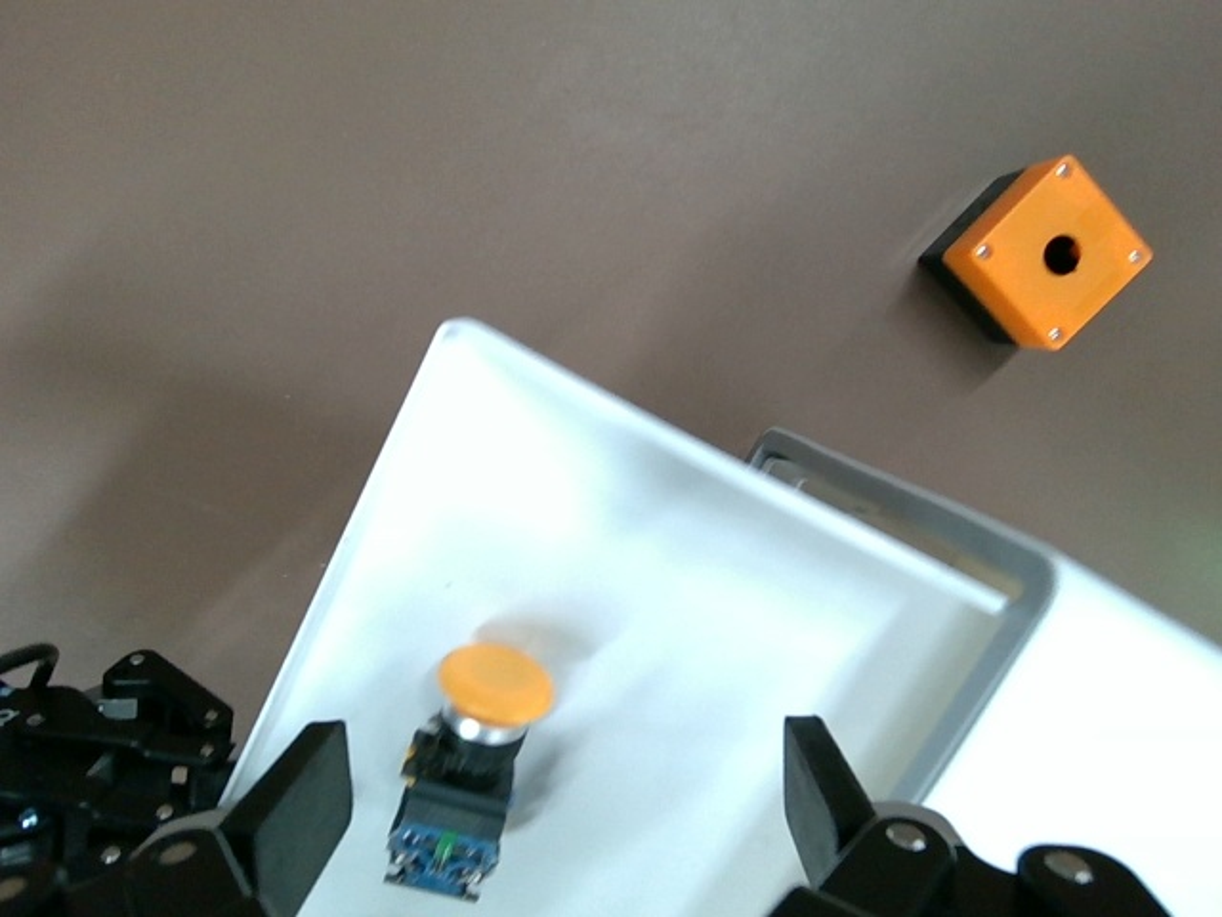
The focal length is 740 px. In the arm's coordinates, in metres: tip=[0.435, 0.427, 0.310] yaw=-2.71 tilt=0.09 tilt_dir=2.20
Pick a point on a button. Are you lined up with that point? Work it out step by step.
Button: pixel (491, 700)
Spot straight below the gripper: (574, 594)
Gap right in the image ≈ -0.026 m
Gap up in the image ≈ -0.029 m
Image right, in the arm's axes = (cos(yaw), sin(yaw)) = (cos(-2.71), sin(-2.71)) = (-0.908, -0.418)
Image up, in the arm's axes = (-sin(yaw), cos(yaw)) = (0.418, -0.908)
Move = gap right × image right + gap up × image up = -0.026 × (-0.908, -0.418) + (-0.029) × (0.418, -0.908) = (0.011, 0.037) m
New position = tip + move = (0.435, 0.427) + (0.011, 0.037) = (0.446, 0.464) m
Length of the move = √(0.011² + 0.037²) = 0.039 m
Lined up (within 0.02 m)? 0.039 ≥ 0.02, so no
